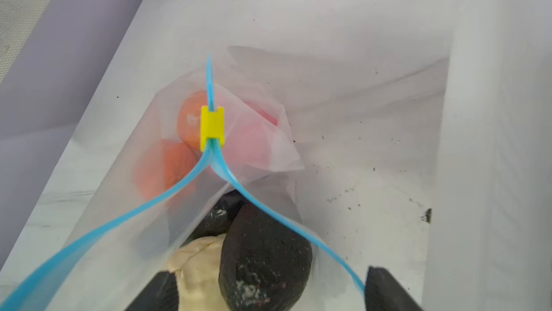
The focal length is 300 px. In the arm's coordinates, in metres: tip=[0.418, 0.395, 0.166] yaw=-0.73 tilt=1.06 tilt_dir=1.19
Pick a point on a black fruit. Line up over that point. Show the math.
Black fruit: pixel (265, 260)
Spot straight below the gripper: (373, 283)
Offset right in the image ≈ -0.053 m
Offset up in the image ≈ 0.013 m
Image right, in the arm's axes = (cos(yaw), sin(yaw)) = (cos(-0.73), sin(-0.73)) = (0.745, -0.667)
Image up, in the arm's axes = (-sin(yaw), cos(yaw)) = (0.667, 0.745)
Move = offset right × image right + offset up × image up = -0.053 × (0.745, -0.667) + 0.013 × (0.667, 0.745) = (-0.031, 0.045) m
New position = tip + move = (0.418, 0.395) + (-0.031, 0.045) = (0.387, 0.440) m
Distance to move = √((-0.031)² + 0.045²) = 0.055 m
Lined up already (within 0.02 m)? 0.055 ≥ 0.02, so no
